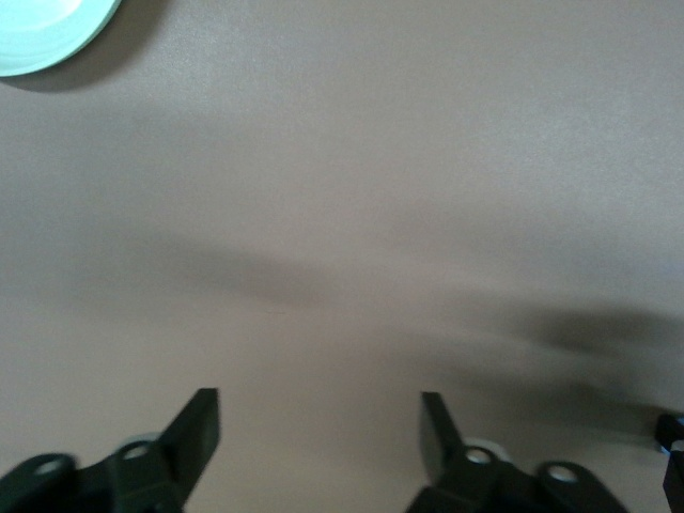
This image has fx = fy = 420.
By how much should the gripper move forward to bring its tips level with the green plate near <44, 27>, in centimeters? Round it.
approx. 10 cm
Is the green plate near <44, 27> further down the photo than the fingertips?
no
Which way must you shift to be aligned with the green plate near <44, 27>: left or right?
left
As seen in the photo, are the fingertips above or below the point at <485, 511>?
above
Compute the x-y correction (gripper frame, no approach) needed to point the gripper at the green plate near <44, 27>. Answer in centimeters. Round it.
left: 17 cm, up: 19 cm
